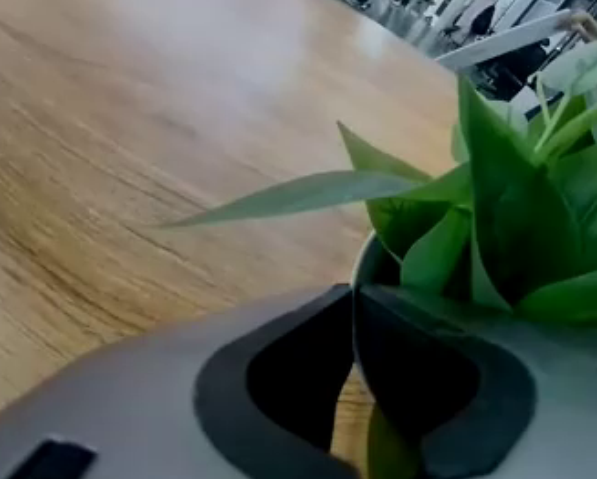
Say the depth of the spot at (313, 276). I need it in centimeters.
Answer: 19.3
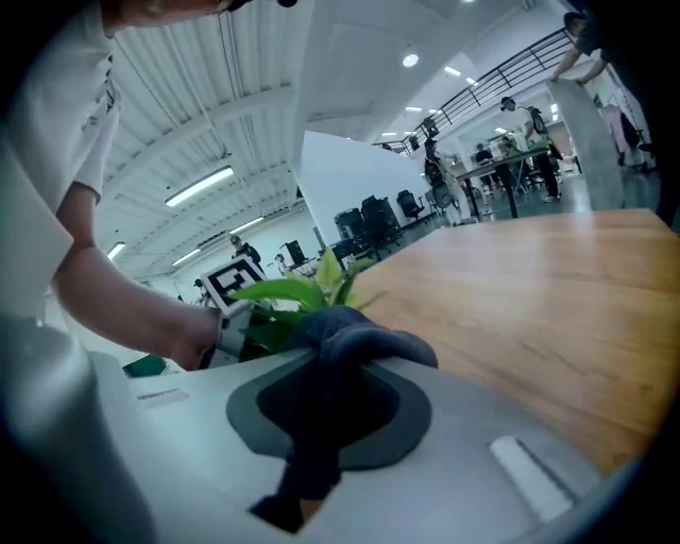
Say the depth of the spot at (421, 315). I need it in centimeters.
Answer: 29.2
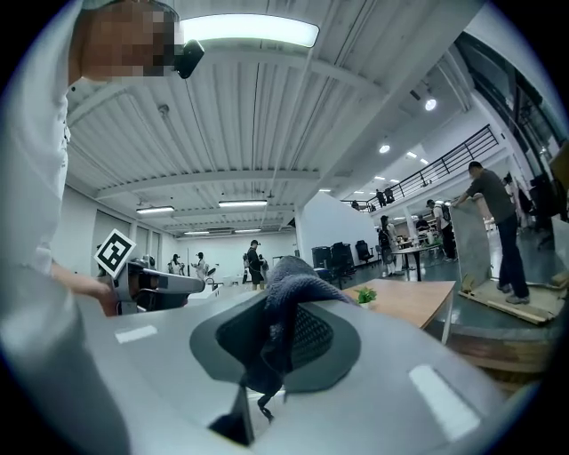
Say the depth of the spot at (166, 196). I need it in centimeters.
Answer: 292.0
